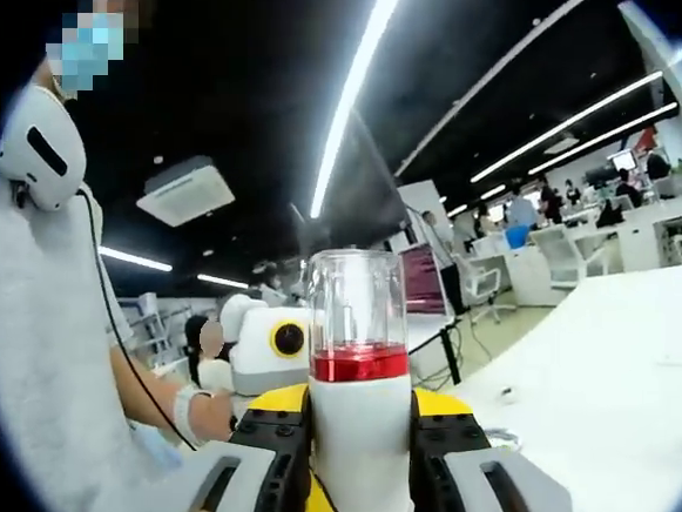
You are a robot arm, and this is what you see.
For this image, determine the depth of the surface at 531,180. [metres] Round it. 4.1 metres.
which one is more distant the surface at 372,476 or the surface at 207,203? The surface at 207,203.
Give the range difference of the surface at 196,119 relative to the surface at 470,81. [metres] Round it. -0.4 metres.
